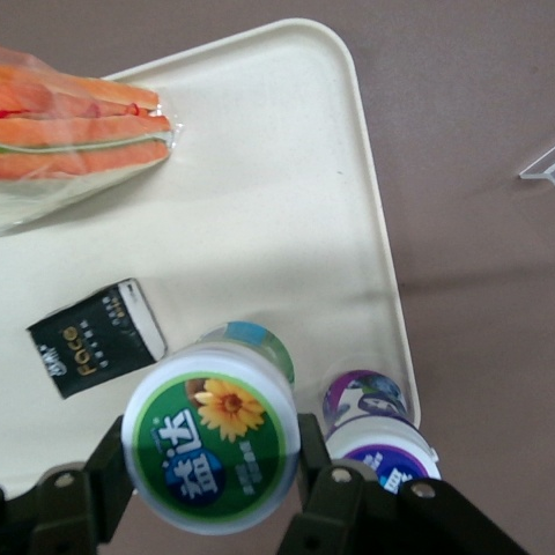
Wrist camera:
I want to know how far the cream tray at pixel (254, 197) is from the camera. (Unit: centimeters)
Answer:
It's roughly 26.9 centimeters from the lens.
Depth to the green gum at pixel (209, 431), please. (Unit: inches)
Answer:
Somewhere near 5.1 inches.
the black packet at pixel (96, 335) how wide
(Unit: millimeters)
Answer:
50 millimeters or so.
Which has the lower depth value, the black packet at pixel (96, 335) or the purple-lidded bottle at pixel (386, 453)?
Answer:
The nearer one is the purple-lidded bottle.
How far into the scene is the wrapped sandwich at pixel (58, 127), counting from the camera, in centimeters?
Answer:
It's roughly 20.5 centimeters from the lens.
